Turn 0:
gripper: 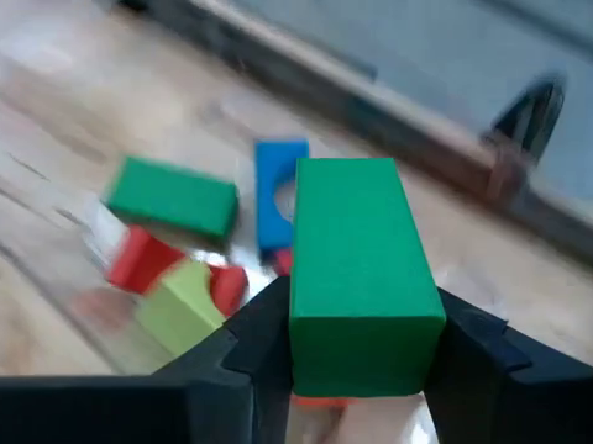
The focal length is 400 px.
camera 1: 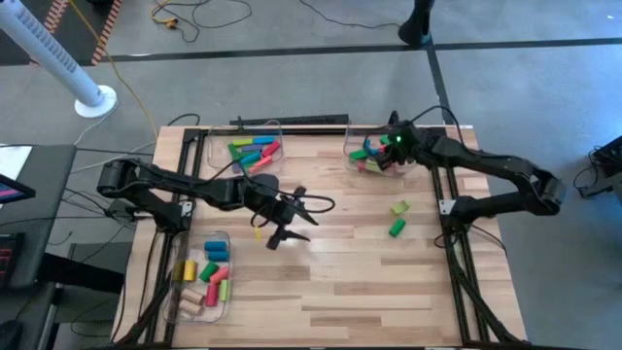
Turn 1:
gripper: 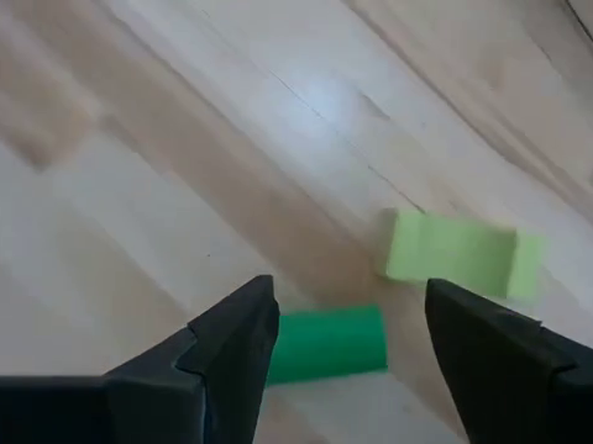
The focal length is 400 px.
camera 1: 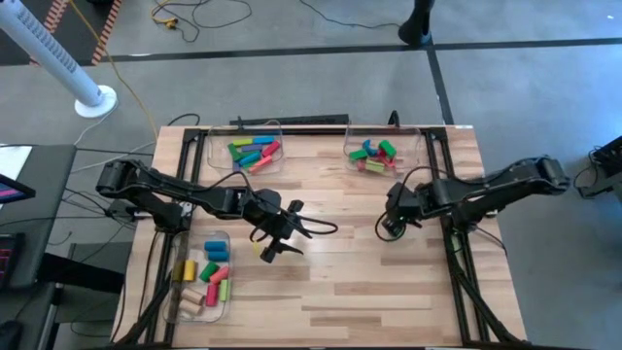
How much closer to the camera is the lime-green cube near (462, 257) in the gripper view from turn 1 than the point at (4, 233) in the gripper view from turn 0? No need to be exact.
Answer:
74 millimetres
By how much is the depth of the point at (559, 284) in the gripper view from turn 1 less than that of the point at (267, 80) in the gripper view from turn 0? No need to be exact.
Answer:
96 millimetres
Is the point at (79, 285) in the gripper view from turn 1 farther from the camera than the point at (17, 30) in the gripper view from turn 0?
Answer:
no
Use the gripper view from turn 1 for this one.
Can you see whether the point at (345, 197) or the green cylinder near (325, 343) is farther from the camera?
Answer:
the point at (345, 197)
